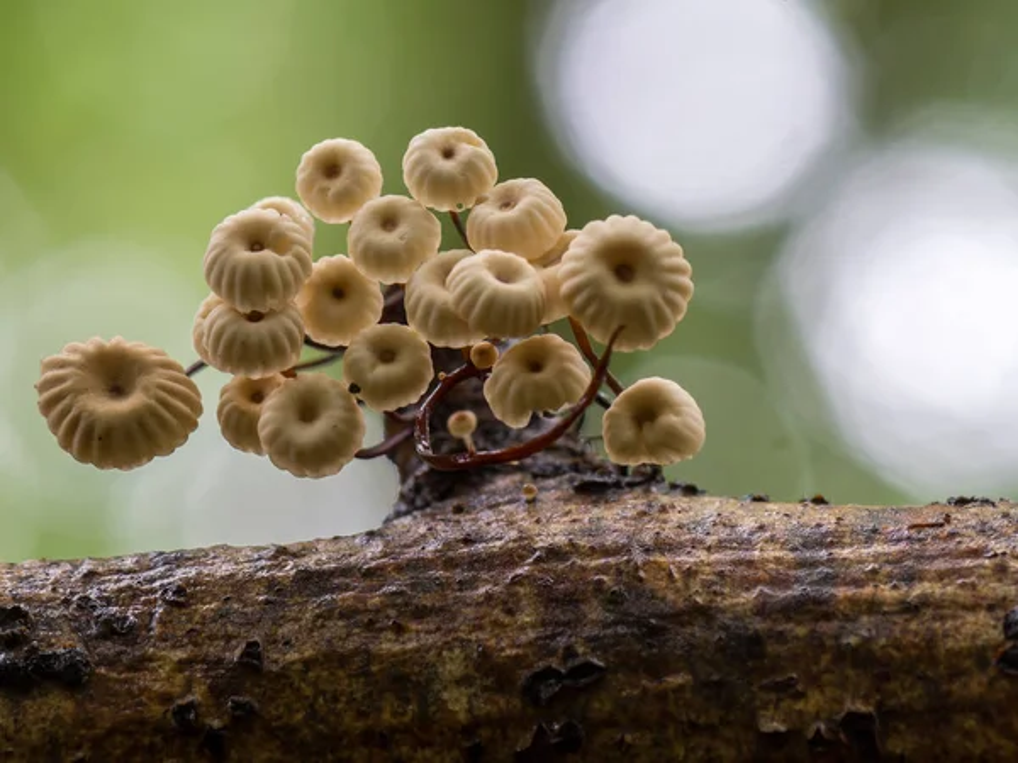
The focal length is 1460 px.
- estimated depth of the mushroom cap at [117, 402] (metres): 0.086
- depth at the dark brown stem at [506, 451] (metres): 0.090
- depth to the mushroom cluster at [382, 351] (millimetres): 88
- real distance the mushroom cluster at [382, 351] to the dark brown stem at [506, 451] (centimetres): 1.0
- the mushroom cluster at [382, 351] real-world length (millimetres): 39
